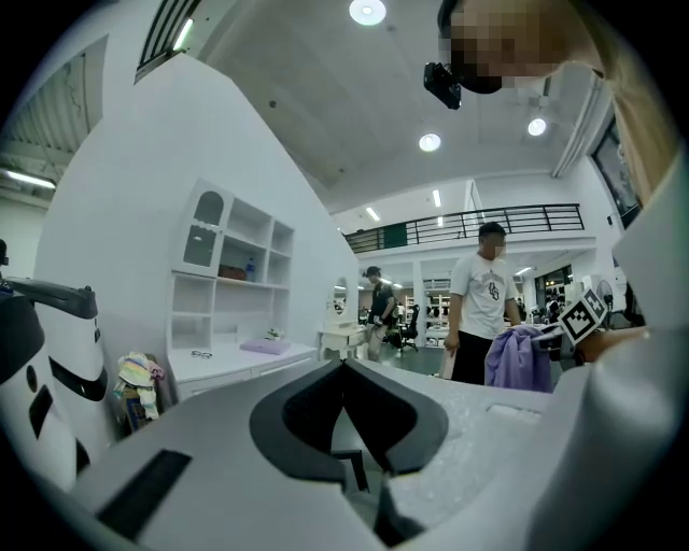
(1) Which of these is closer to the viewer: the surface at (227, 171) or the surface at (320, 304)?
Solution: the surface at (227, 171)
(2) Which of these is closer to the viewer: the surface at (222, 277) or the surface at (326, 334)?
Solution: the surface at (222, 277)
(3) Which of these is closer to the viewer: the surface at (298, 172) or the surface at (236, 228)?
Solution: the surface at (236, 228)
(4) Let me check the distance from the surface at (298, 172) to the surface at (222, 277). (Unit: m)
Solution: about 1.84 m
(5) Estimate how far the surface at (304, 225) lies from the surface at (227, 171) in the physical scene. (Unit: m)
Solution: about 1.11 m
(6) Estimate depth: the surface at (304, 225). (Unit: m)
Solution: about 2.10 m
